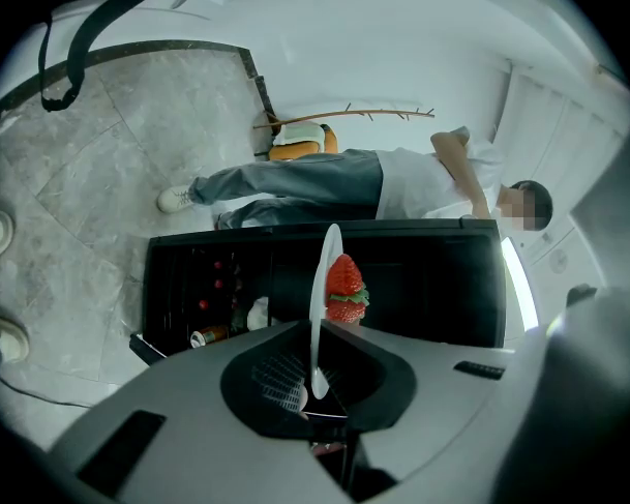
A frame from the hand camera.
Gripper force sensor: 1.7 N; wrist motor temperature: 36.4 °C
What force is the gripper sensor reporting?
1.7 N
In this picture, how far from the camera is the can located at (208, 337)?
36.0 cm
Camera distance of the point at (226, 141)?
77.4 cm
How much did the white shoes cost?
I can't tell the price of the shoes from a photo.
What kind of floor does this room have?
The floor is covered in grey tiles with a marble-like look.
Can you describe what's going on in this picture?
A wide-angle view, turned on its side, shows a gripper holding a white plate-like object near red strawberry-like items, with a black open container behind them and a person in a white top standing in a pale room.
